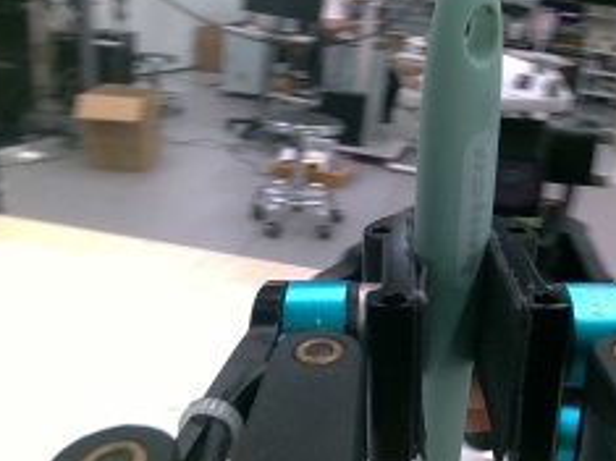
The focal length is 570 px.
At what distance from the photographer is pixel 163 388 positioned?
409mm

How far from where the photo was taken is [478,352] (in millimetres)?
94

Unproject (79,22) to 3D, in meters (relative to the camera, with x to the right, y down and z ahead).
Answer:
(-1.234, -1.145, 3.325)

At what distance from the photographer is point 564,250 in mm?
198

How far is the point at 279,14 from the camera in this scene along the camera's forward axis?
368.5 cm

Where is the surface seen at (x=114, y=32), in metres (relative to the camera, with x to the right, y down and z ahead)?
(-1.118, -1.160, 3.523)

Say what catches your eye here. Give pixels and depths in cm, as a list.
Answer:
- teal handle [449,213]: 9.0 cm

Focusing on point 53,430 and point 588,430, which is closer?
point 588,430

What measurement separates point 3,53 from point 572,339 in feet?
12.225

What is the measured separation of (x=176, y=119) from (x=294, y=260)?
91.58 inches

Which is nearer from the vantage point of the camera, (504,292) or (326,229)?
(504,292)

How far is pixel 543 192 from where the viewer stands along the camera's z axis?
0.644 feet

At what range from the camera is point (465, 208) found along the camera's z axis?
0.090 m

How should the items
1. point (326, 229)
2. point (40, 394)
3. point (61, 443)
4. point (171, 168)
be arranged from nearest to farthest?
point (61, 443), point (40, 394), point (326, 229), point (171, 168)

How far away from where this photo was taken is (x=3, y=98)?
326.0 centimetres

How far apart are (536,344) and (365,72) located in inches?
147.48

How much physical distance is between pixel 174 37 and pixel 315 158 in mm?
2076

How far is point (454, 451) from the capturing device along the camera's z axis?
107mm
